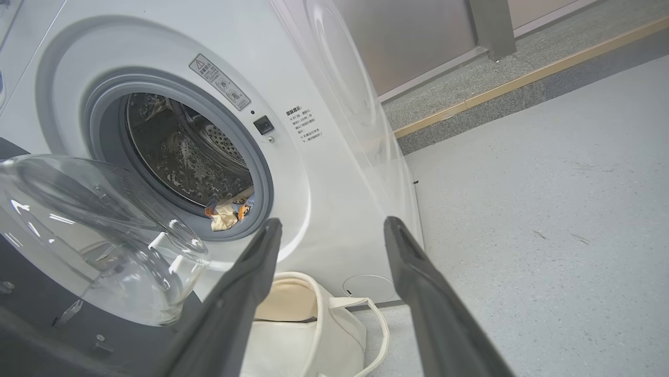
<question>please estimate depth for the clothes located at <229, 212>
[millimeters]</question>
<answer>roughly 543 mm</answer>
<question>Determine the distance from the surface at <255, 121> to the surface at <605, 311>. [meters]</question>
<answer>roughly 0.614 m</answer>
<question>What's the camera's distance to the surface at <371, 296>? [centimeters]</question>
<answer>roughly 53.8 cm</answer>
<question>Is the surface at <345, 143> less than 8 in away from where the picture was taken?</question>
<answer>nope</answer>
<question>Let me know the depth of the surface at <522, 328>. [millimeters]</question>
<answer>roughly 424 mm</answer>
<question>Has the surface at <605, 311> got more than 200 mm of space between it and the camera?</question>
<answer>yep</answer>
